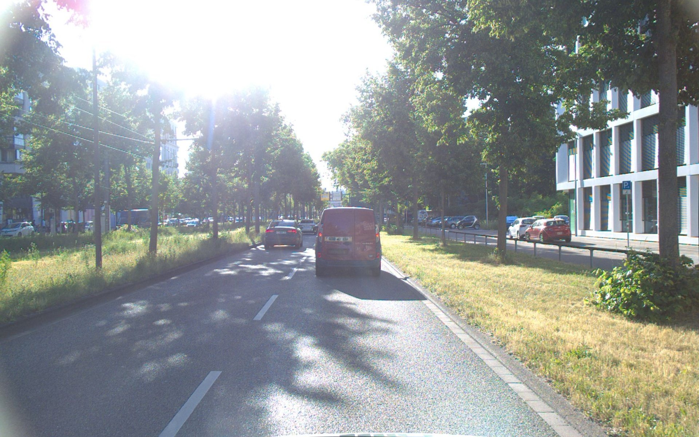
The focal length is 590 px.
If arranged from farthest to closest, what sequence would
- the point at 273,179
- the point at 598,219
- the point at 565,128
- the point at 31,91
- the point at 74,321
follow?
the point at 273,179
the point at 598,219
the point at 565,128
the point at 31,91
the point at 74,321

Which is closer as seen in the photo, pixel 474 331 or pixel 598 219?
pixel 474 331

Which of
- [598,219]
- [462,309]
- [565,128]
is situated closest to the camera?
[462,309]

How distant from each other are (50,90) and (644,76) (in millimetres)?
10709

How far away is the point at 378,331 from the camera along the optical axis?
802 centimetres

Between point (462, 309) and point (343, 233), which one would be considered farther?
point (343, 233)

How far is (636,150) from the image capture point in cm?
3419

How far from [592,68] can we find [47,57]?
399 inches

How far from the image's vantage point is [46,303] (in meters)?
9.04

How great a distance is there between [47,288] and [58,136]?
2879cm

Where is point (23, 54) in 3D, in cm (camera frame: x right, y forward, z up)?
(-559, 989, 258)

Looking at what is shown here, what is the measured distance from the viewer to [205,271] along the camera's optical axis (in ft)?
54.4

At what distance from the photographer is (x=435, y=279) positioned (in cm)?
1363

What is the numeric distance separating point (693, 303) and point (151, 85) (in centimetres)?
1348

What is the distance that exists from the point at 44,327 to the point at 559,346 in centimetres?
680

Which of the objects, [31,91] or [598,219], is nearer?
[31,91]

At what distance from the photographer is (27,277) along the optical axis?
10942 millimetres

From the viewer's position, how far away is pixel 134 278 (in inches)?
507

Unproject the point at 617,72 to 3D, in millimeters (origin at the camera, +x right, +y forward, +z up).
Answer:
(4665, 10472, 2415)

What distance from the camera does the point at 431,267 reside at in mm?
16548

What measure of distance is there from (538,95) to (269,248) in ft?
50.8

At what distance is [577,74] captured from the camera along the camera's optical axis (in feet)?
36.3

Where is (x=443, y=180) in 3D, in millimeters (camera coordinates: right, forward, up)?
(4148, 27670, 1549)
